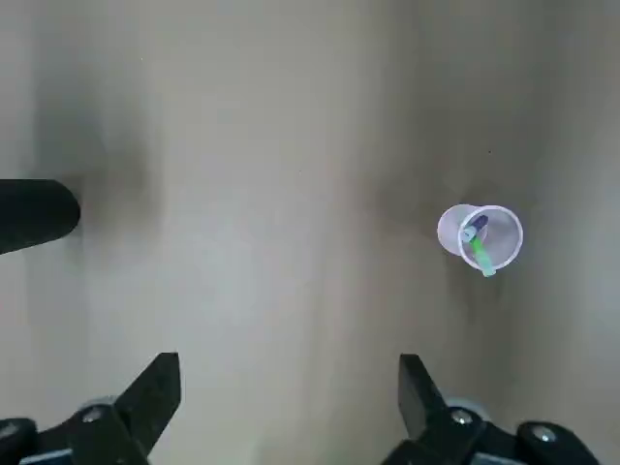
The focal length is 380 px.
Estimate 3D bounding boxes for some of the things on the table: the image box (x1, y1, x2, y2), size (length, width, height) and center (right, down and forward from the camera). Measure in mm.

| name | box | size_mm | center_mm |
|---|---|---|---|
| white plastic cup | [437, 204, 523, 270] | [97, 85, 91] | [245, 1, 561] |

